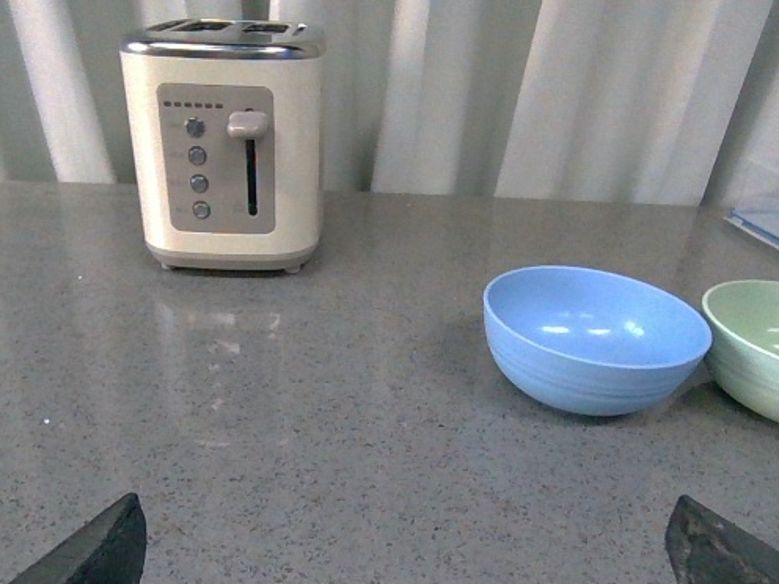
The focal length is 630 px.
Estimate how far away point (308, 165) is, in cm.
49.3
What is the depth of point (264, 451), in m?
0.347
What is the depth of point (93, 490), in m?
0.316
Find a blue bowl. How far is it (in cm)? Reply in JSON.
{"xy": [591, 341], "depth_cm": 43.3}
